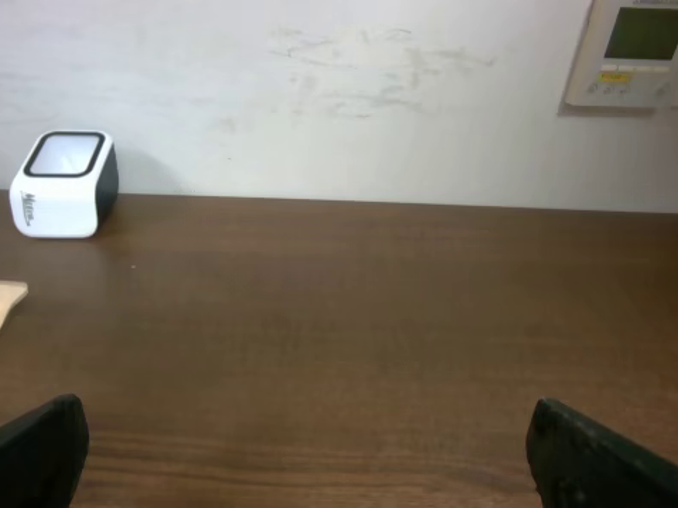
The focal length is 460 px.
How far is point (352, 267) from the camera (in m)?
0.48
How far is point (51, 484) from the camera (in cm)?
8.3
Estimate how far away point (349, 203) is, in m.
0.62
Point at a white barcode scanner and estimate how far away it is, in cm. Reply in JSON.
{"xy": [65, 181], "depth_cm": 49.1}
